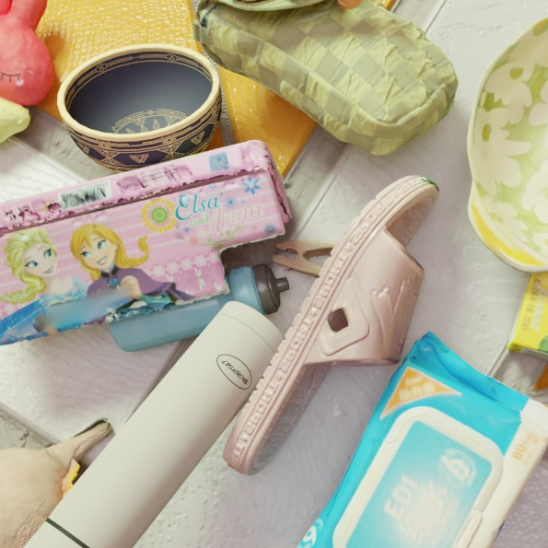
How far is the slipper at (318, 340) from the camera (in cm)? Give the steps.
Edges: (420, 176), (252, 474)
Real size parallel to the image plane: about 23.3 cm
Size in pixels = sqrt((420 - 252)^2 + (474 - 176)^2) = 342 px
Focal length: about 850 px
Distance = focal length * real size / size in pixels = 850 * 23.3 / 342 = 57.9 cm
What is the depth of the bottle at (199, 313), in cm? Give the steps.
Edges: (110, 334), (287, 280)
Real size parallel to the image plane: about 13.4 cm
Size in pixels = sqrt((287 - 110)^2 + (334 - 280)^2) = 185 px
Distance = focal length * real size / size in pixels = 850 * 13.4 / 185 = 61.6 cm
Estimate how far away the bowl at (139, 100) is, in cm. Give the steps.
Edges: (56, 107), (220, 107)
Real size parallel to the image plane: about 11.9 cm
Size in pixels = 220 - 56 = 164 px
Distance = focal length * real size / size in pixels = 850 * 11.9 / 164 = 61.7 cm
